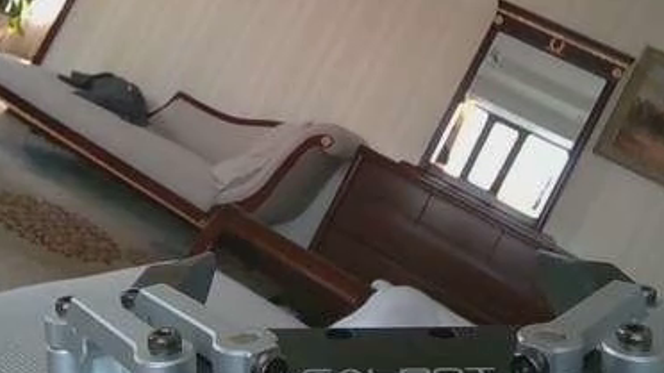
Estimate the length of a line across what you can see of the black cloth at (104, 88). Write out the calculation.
Real size ≈ 46.5 cm
Endpoints: (73, 72), (147, 111)
Size in the image = √((147 − 73)² + (111 − 72)²) = 84 px
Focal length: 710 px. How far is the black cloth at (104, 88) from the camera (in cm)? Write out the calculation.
Depth = focal length × real size ÷ size in the image = 710 × 46.5 ÷ 84 = 393.0 cm
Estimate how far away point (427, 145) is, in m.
3.71
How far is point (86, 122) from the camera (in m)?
3.42
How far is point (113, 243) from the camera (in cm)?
294.3
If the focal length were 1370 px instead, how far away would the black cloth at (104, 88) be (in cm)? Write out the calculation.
Depth = focal length × real size ÷ size in the image = 1370 × 46.5 ÷ 84 = 758.4 cm
